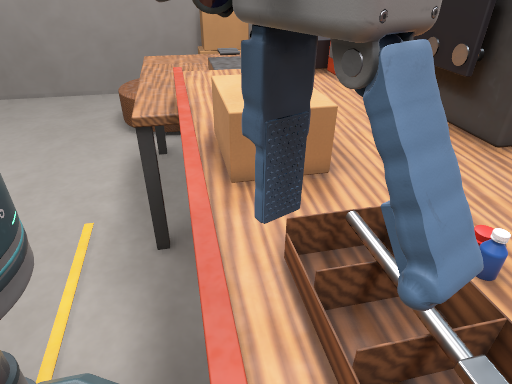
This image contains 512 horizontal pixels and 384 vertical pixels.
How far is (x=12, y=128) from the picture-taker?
323.8 cm

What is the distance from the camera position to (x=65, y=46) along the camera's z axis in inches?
150.58

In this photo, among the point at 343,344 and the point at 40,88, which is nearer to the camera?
the point at 343,344

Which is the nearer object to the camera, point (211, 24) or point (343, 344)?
point (343, 344)

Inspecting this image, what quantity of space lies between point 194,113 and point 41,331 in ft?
3.558

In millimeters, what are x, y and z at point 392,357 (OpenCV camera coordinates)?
(141, 171, 363)

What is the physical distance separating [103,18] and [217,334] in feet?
13.833

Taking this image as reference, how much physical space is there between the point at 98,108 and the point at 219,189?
349.3 centimetres

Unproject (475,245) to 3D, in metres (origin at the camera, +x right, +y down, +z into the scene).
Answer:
(0.088, 0.021, 0.141)

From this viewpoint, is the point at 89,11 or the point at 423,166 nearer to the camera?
the point at 423,166

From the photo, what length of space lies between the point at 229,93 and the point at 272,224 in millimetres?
331

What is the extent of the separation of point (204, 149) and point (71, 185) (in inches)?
72.60

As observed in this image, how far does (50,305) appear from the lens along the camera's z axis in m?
1.527

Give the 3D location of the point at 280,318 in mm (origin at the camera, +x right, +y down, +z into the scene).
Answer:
(33, 169, 470)

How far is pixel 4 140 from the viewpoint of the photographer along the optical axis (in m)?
3.007

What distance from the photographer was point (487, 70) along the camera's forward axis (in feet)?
3.059

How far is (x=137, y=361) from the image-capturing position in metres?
1.311

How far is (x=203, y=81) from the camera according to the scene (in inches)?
58.69

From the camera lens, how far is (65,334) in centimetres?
140.6

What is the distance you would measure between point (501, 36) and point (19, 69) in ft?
14.615

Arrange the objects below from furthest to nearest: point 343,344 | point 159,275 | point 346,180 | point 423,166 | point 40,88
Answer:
point 40,88, point 159,275, point 346,180, point 343,344, point 423,166

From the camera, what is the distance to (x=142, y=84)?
6.066ft

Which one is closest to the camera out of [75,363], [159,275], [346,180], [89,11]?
[346,180]
